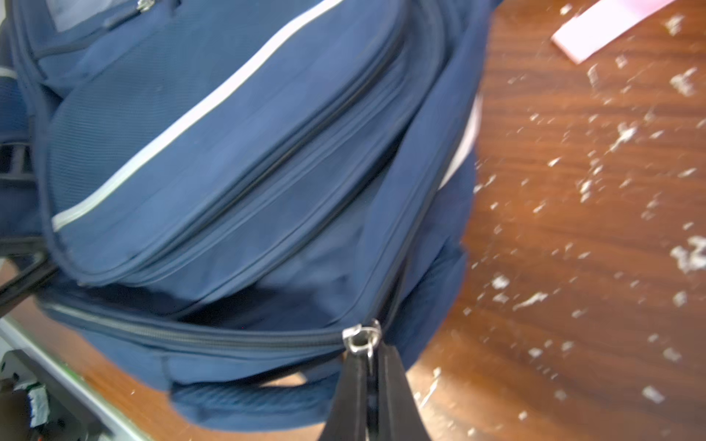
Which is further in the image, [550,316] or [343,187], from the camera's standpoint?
[550,316]

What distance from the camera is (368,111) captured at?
10.5cm

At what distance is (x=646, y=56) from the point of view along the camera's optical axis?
17.5cm

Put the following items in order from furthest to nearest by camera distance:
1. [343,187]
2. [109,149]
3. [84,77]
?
[84,77] → [109,149] → [343,187]

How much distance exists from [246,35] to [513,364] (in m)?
0.236

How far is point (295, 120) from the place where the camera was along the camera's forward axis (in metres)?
0.101

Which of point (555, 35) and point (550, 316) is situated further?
point (555, 35)

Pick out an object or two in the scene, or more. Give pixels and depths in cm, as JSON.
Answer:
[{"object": "white flecks", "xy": [626, 133], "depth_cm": 16.8}, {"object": "zipper slider", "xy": [360, 338], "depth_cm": 9.1}]

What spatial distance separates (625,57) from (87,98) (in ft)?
1.202

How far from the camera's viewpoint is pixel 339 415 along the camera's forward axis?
66mm

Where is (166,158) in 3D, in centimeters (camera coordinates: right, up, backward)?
(-8.8, 2.6, -11.5)

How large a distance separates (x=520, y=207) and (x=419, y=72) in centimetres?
12.6

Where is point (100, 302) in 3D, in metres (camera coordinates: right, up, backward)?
(-0.114, -0.035, -0.110)

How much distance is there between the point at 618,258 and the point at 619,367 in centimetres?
5.8

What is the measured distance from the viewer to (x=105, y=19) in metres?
0.186

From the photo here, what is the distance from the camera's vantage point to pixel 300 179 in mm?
106

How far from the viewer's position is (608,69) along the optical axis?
0.183 meters

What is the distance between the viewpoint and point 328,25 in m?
0.109
